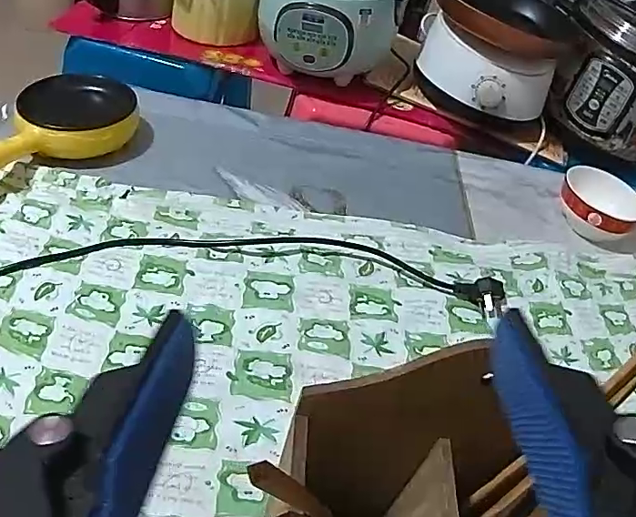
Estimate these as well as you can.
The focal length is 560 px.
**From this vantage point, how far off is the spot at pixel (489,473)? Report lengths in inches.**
10.7

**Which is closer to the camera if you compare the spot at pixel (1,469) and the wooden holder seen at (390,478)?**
spot at pixel (1,469)

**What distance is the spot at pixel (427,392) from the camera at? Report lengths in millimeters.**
230

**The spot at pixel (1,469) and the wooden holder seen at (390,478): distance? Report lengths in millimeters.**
230

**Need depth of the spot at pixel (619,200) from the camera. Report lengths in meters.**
0.657

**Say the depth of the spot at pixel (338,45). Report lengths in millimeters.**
752

